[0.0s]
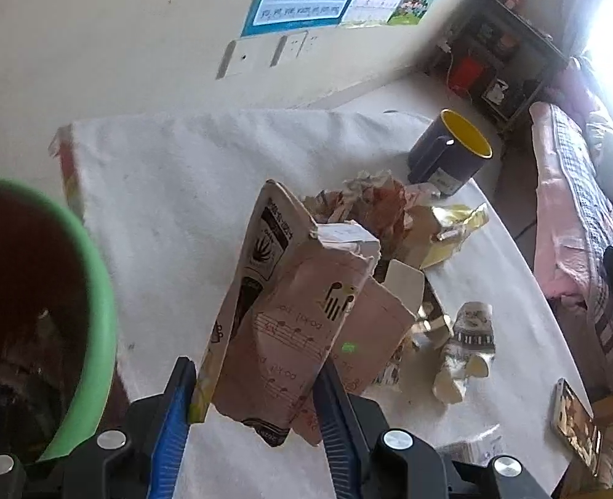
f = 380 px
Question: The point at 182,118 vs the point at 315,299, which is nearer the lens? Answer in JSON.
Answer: {"answer": "point at 315,299"}

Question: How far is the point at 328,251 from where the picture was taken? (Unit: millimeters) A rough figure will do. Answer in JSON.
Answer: {"answer_mm": 101}

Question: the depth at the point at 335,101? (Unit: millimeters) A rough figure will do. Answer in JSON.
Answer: {"answer_mm": 1331}

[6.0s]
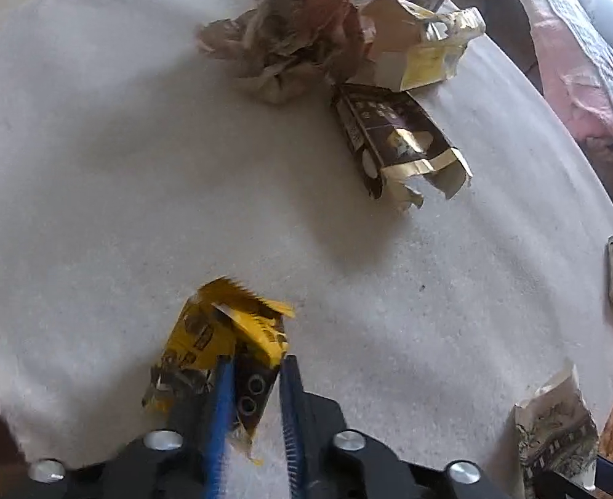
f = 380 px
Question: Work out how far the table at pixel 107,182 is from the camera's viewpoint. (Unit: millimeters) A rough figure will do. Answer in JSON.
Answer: {"answer_mm": 160}

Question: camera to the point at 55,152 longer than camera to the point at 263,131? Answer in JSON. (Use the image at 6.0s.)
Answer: {"answer": false}

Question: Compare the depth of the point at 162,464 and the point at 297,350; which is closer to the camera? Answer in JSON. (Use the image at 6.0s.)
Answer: {"answer": "point at 162,464"}

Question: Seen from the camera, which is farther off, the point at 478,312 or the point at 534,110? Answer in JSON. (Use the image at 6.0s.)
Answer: {"answer": "point at 534,110"}

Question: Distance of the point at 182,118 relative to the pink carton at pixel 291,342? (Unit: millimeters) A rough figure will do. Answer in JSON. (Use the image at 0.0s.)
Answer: {"answer_mm": 315}

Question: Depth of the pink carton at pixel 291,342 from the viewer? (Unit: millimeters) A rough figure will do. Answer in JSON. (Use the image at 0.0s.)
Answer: {"answer_mm": 105}

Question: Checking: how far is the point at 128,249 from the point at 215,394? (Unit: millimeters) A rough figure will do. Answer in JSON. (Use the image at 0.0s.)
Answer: {"answer_mm": 178}

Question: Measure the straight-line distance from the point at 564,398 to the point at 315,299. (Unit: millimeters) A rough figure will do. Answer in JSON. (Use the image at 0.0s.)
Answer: {"answer_mm": 460}

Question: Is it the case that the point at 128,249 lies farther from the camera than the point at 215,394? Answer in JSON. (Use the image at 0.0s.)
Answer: {"answer": true}

